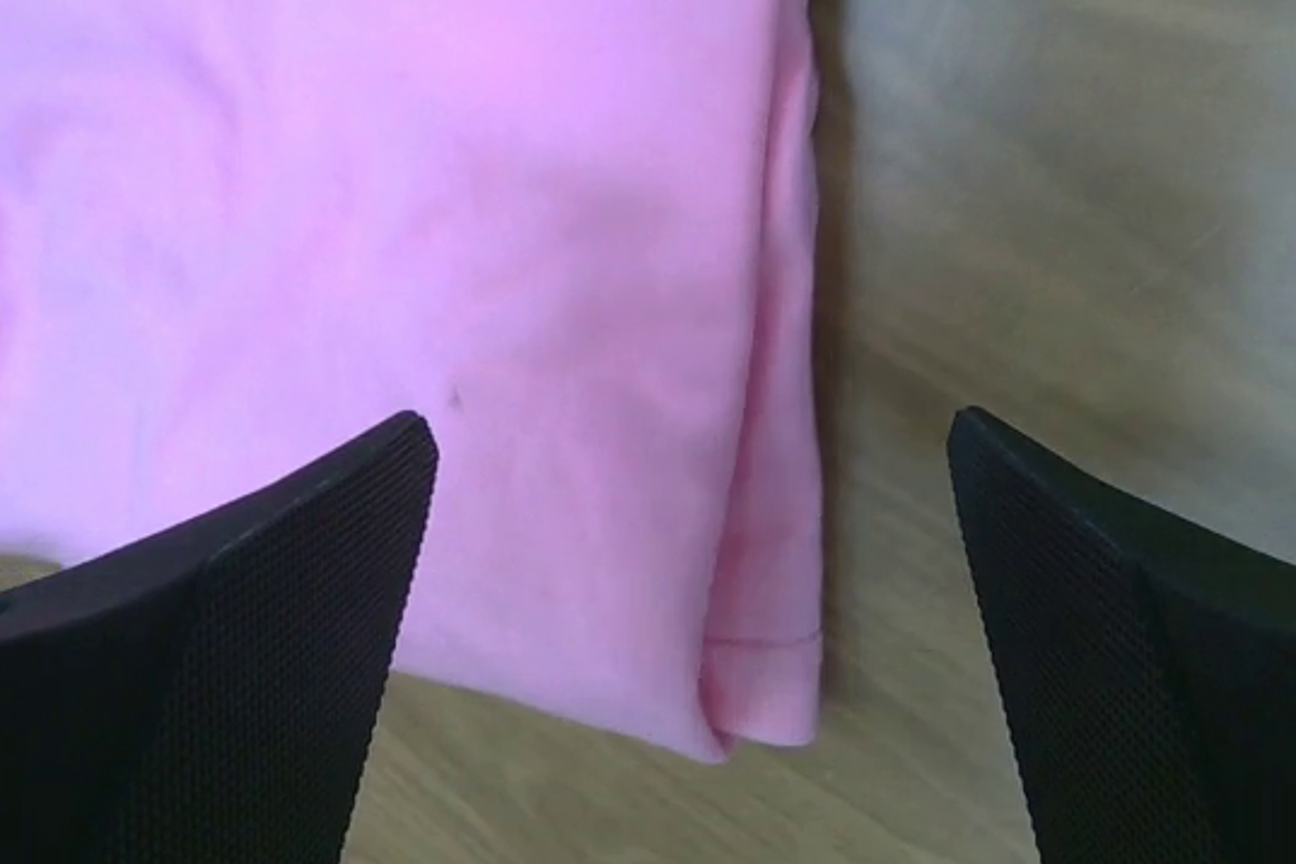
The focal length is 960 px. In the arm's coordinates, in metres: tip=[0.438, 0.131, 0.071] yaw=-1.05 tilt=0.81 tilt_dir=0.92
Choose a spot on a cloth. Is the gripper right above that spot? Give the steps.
Cloth: at (382, 59)
Going straight down, the gripper lands at: (771, 381)
Error right in the image ≈ -0.088 m
Error up in the image ≈ 0.066 m
Image right, in the arm's axes = (cos(yaw), sin(yaw)) = (cos(-1.05), sin(-1.05)) = (0.498, -0.867)
Image up, in the arm's axes = (-sin(yaw), cos(yaw)) = (0.867, 0.498)
Move = error right × image right + error up × image up = -0.088 × (0.498, -0.867) + 0.066 × (0.867, 0.498) = (0.013, 0.109) m
Goal = tip + move = (0.438, 0.131) + (0.013, 0.109) = (0.451, 0.240) m
Distance to move = √(0.013² + 0.109²) = 0.110 m
Lined up (within 0.02 m)? 0.110 ≥ 0.02, so no
